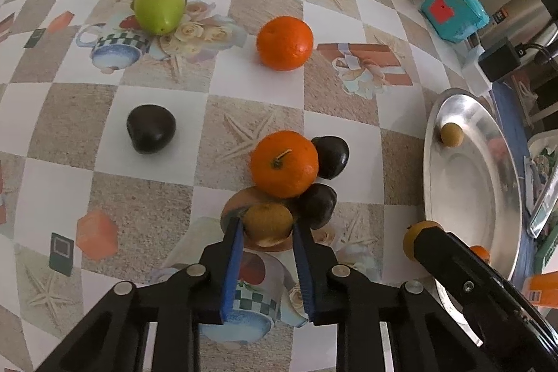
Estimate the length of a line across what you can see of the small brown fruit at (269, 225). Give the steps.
Physical size: about 2.3 cm
Edge pixels: (262, 203), (275, 245)
Apparent size = sqrt((275 - 262)^2 + (245 - 203)^2) = 44 px
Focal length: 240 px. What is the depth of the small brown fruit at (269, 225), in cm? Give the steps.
Depth = focal length * physical size / apparent size = 240 * 2.3 / 44 = 12.5 cm
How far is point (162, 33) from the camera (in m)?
0.143
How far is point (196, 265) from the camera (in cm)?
8.3
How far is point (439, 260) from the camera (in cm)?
8.3
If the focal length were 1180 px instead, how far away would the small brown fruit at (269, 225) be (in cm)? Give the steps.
Depth = focal length * physical size / apparent size = 1180 * 2.3 / 44 = 61.7 cm
